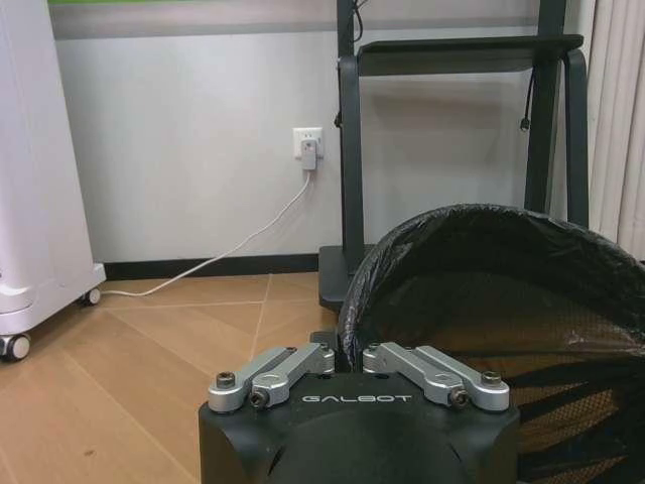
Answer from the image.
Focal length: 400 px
Guess how far pixel (x=162, y=211) is from the lens. Use a full sentence.

The distance from the camera to pixel (x=162, y=211) is 1.177 meters.

How much is the distance from pixel (x=584, y=193) to pixel (x=146, y=161)? Use a full sentence.

From pixel (x=584, y=193) to pixel (x=146, y=161) it is 1.138 meters.

Measure the straight-line distance from pixel (x=108, y=279) to pixel (x=65, y=290). Use a full sentence.

Going straight from pixel (x=108, y=279) to pixel (x=65, y=290) covers 0.357 meters.

